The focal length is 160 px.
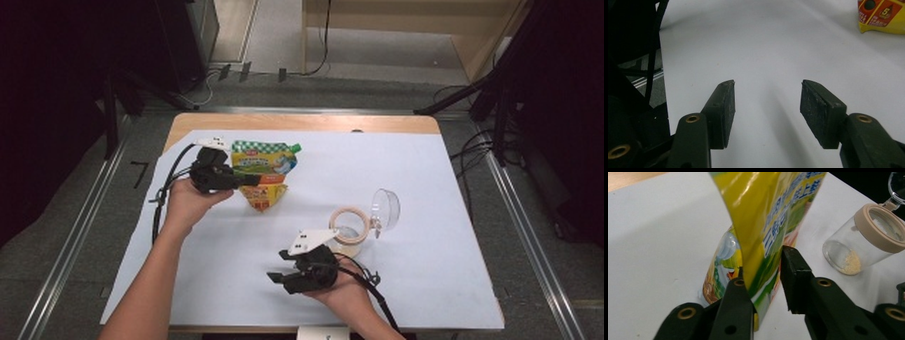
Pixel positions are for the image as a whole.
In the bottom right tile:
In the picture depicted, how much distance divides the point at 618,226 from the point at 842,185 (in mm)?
525

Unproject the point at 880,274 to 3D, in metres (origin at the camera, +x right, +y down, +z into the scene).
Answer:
(0.239, 0.035, 0.298)

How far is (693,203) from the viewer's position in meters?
0.252

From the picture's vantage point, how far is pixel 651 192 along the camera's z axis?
0.239 metres

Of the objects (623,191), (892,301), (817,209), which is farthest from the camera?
(817,209)

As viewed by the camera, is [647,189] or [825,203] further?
[825,203]

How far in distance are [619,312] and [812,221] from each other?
32.7cm

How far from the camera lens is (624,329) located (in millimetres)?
144

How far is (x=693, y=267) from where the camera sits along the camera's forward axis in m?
0.196

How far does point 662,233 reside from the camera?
0.208 metres

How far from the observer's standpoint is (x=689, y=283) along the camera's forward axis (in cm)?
18.4

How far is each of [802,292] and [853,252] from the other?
0.199 metres

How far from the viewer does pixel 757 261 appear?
0.205ft

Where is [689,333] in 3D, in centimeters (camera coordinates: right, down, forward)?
(-2.2, 2.5, 5.0)

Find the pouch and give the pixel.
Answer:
(766,214)

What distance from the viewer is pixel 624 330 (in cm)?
14.4

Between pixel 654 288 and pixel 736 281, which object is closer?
pixel 736 281

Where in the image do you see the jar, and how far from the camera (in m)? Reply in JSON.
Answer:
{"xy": [862, 242], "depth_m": 0.217}

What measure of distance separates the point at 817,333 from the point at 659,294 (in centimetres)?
16.8
